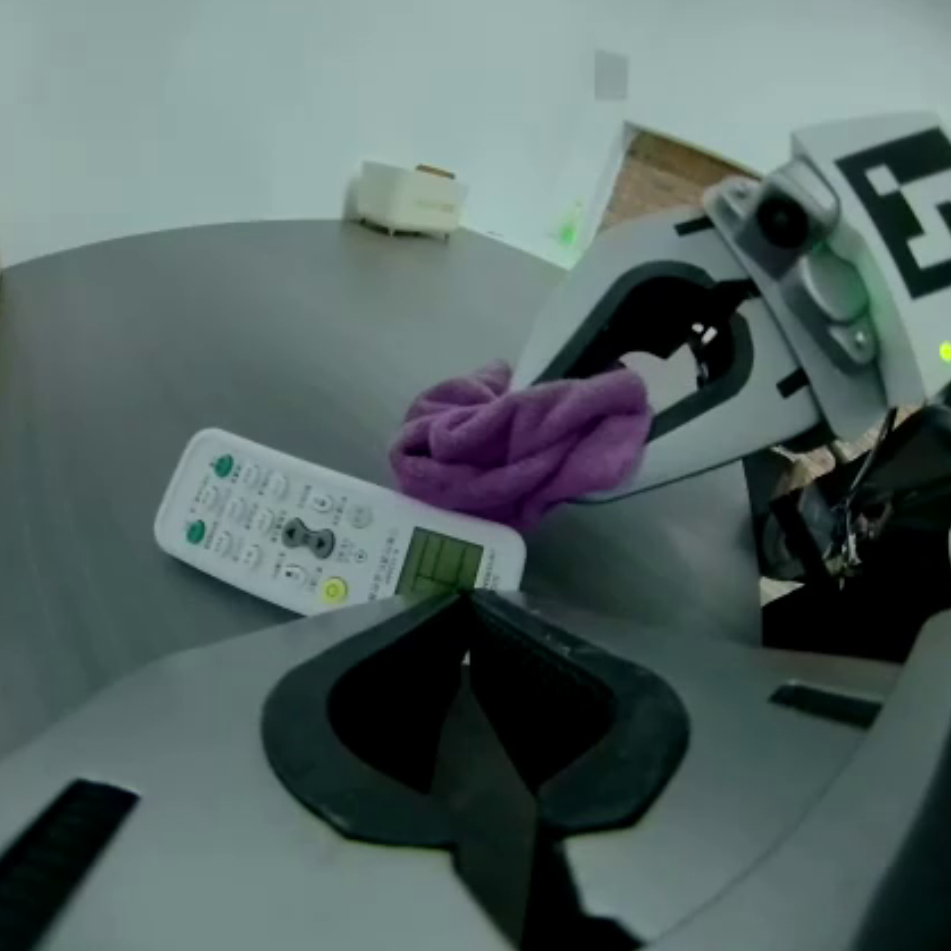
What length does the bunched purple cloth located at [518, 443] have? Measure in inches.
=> 3.3 in.
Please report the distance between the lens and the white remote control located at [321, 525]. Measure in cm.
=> 10.6 cm.
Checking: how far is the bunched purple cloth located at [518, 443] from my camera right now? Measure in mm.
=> 103 mm.
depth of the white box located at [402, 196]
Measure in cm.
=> 56.9 cm.
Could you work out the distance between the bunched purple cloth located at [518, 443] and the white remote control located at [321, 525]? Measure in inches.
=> 2.7 in.
